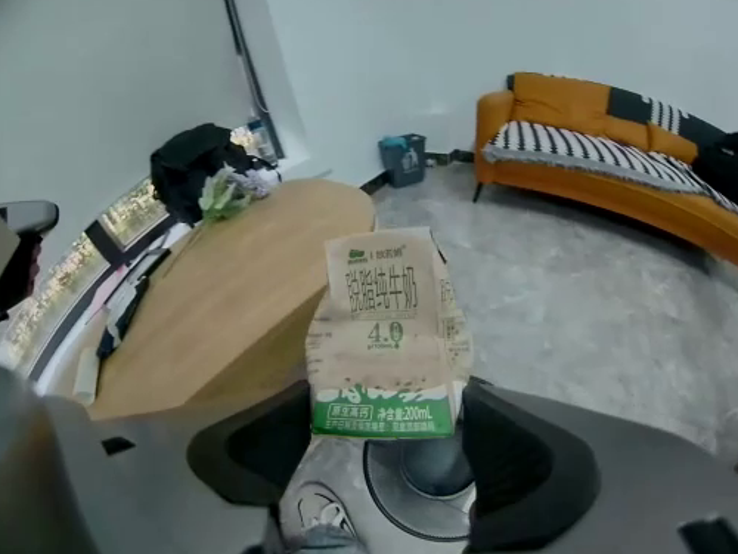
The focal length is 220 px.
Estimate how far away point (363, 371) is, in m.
0.08
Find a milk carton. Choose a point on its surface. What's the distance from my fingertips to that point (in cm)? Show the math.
Where the fingertips would meet: pixel (374, 387), depth ≈ 10.7 cm
Milk carton: pixel (385, 336), depth ≈ 8.7 cm
Forward = object depth − fingertip depth = 8.7 − 10.7 = -2.0 cm
Right of the fingertips ≈ 0.6 cm
Down from the fingertips ≈ -3.2 cm
Distance = √(forward² + right² + down²) = √((-2.0)² + 0.6² + (-3.2)²) = 3.8 cm
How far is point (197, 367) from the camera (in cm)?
19.0
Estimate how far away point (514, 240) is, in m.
0.89
